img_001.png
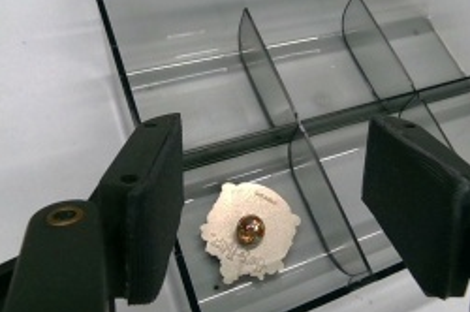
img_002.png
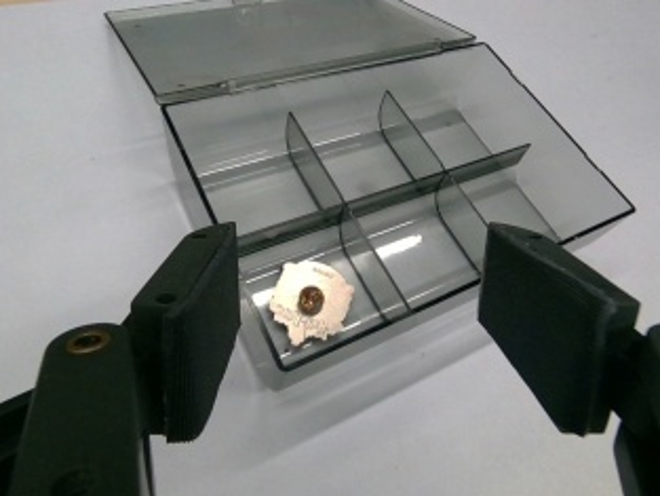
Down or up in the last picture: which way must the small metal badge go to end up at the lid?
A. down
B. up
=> B
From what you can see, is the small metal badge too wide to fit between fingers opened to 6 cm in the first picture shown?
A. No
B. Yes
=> A
